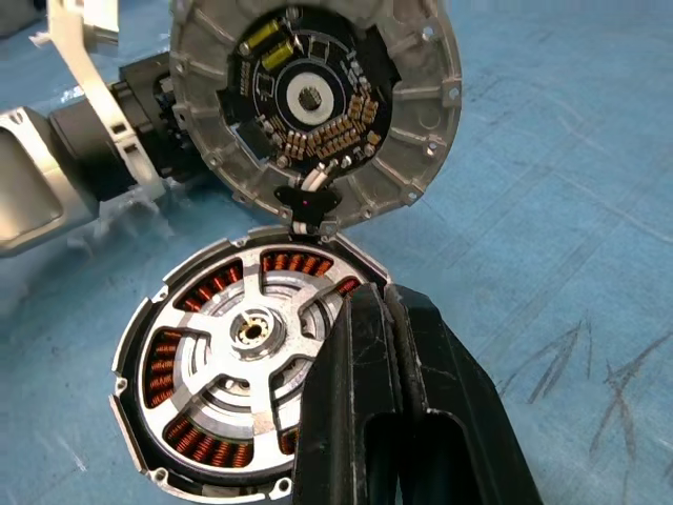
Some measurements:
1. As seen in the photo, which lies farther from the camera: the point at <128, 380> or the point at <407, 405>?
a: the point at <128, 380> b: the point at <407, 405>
a: the point at <128, 380>
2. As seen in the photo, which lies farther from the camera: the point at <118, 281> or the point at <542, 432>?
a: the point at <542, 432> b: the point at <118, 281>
b: the point at <118, 281>
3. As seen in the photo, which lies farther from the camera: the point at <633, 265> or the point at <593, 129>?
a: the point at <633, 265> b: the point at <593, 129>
b: the point at <593, 129>
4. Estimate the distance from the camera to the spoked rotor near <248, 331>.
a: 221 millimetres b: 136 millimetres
b: 136 millimetres
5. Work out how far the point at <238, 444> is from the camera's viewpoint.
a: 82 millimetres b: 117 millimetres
b: 117 millimetres
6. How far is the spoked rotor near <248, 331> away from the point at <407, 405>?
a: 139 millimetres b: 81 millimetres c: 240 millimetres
b: 81 millimetres
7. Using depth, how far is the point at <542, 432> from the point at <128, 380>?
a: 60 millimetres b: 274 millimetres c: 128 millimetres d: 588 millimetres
c: 128 millimetres
